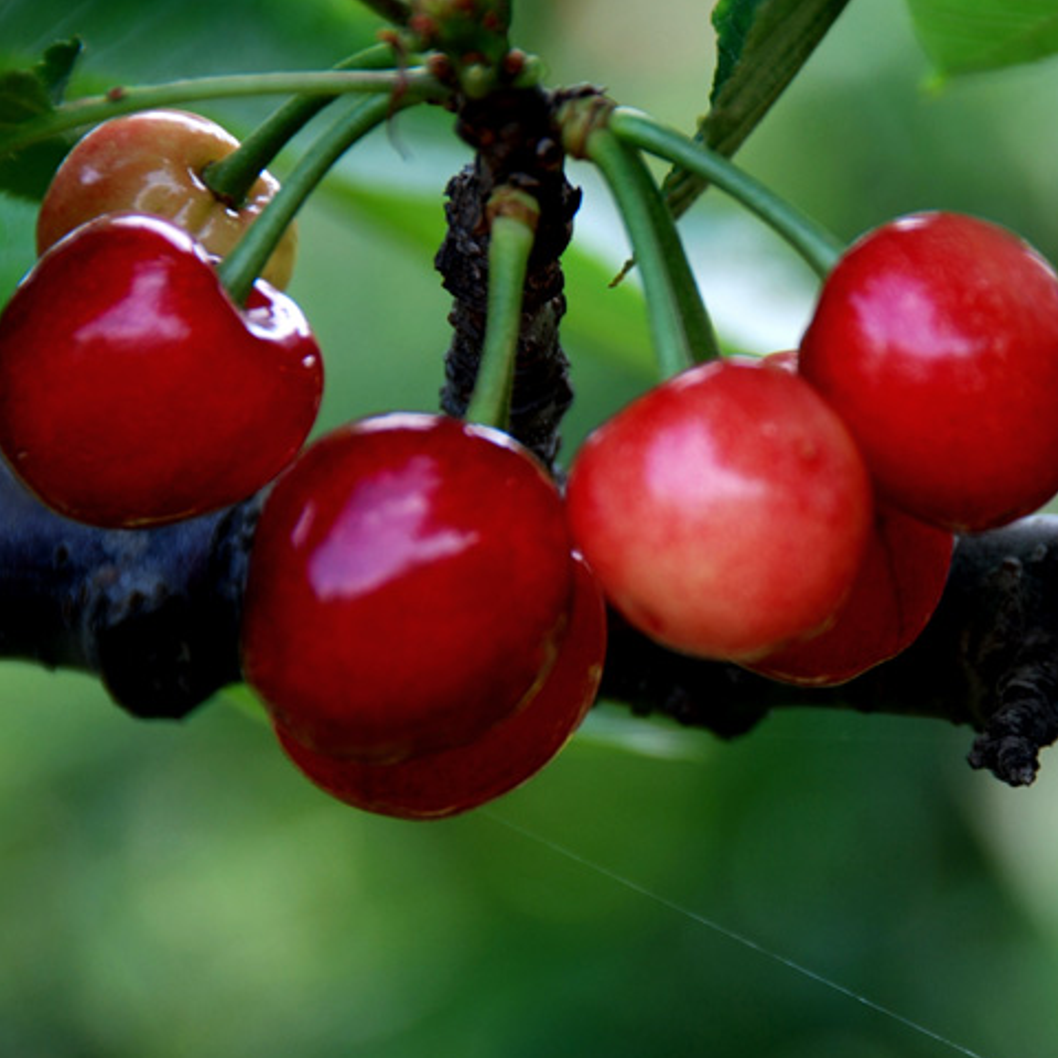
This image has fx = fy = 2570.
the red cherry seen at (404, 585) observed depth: 16 cm
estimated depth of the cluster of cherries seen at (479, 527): 16 cm
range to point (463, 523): 16 cm
